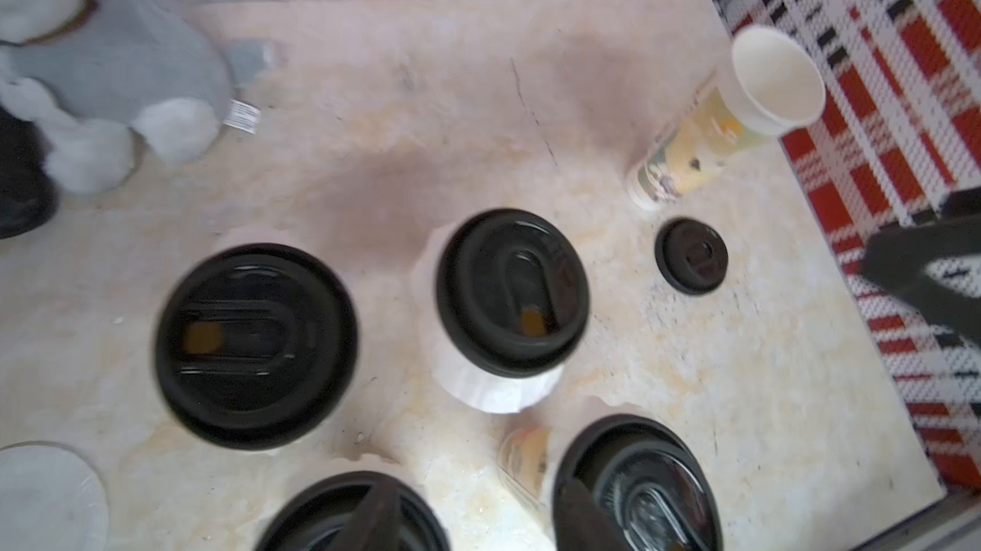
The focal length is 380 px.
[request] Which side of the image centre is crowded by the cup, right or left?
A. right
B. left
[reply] A
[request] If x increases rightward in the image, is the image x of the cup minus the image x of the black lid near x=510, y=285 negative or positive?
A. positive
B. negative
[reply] A
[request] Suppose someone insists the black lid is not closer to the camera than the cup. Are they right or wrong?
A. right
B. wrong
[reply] B
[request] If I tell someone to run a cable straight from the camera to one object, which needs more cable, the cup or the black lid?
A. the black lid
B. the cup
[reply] B
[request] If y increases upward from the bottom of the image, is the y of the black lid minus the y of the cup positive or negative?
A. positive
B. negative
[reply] B
